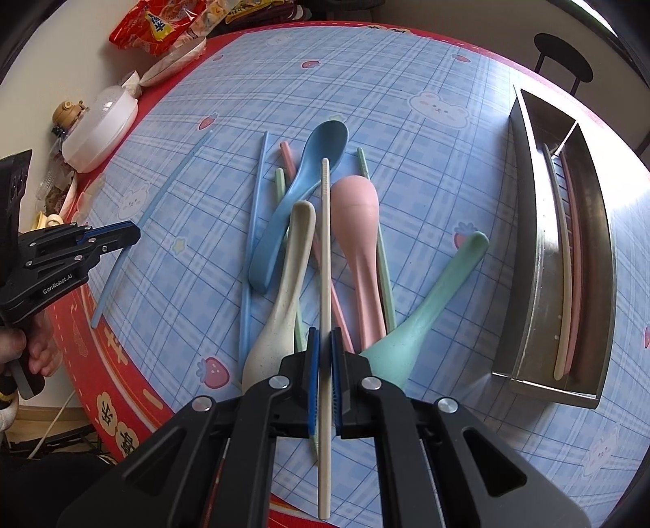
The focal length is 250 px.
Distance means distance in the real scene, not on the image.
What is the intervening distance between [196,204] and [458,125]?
26.5 centimetres

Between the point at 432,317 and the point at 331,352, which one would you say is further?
the point at 432,317

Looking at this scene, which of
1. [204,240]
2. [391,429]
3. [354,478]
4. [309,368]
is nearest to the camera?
[391,429]

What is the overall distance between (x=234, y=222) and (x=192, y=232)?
0.05 meters

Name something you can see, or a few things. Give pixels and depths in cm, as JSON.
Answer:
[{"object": "green spoon", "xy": [430, 305], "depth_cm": 14.4}, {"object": "steel tray", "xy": [524, 227], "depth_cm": 13.4}, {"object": "cream chopstick", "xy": [325, 243], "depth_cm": 13.5}, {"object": "pink spoon", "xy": [360, 227], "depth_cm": 15.4}, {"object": "blue spoon", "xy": [300, 195], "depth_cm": 17.1}, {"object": "cream spoon", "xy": [284, 300], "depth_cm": 15.4}]

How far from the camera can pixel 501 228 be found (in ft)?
0.50

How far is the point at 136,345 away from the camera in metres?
0.18

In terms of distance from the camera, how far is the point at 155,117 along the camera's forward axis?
31.1cm

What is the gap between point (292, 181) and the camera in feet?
0.63

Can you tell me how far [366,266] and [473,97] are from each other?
0.25 metres

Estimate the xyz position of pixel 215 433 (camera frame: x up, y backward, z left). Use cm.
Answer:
(-5.2, -6.1, 3.4)

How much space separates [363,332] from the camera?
14.7cm

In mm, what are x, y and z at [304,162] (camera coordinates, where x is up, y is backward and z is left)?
(86, -186, 15)

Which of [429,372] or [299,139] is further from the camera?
[299,139]

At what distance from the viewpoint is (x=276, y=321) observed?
150 millimetres

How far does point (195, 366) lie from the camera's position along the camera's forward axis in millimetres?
167

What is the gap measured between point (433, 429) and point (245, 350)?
13.1 cm

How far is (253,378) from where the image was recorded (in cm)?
13.9
